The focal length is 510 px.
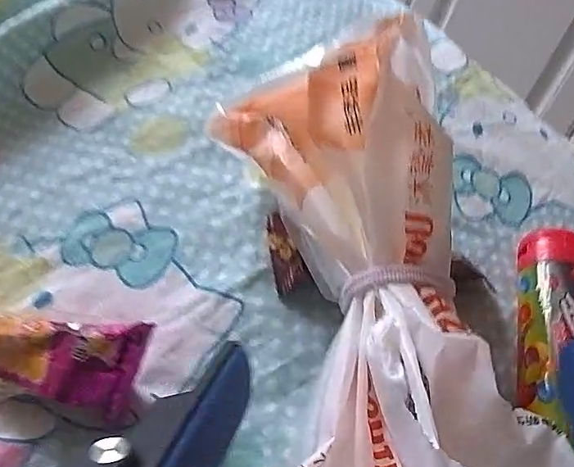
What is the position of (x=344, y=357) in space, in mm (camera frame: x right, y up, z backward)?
(13, -28, -113)

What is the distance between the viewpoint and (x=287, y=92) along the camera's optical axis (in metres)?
0.142

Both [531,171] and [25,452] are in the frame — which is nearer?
[25,452]

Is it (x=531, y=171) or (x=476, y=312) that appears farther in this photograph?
(x=531, y=171)

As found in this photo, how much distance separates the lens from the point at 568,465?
0.102m

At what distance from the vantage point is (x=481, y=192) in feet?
0.681

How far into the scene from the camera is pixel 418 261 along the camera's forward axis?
128mm

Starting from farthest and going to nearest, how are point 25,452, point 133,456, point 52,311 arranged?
point 52,311 → point 25,452 → point 133,456

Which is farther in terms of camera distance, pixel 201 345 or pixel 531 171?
pixel 531 171

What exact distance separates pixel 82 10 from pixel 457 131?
190mm

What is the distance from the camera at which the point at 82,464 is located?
0.074 m

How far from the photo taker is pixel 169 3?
0.803 ft

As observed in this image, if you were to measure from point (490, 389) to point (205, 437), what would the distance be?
64 millimetres

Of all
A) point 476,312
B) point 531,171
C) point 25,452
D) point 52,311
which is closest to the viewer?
point 25,452

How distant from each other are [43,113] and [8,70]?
27mm

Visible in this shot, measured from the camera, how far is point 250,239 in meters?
0.177

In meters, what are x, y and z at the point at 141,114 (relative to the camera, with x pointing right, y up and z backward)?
(-0.063, 0.049, -0.203)

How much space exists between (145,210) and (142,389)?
6.5cm

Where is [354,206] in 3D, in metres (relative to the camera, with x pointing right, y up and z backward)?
(0.018, 0.007, -0.132)

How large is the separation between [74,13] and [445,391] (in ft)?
0.719

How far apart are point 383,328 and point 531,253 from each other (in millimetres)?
93

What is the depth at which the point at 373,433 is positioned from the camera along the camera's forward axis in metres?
0.098

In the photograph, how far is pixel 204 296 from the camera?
6.34 inches
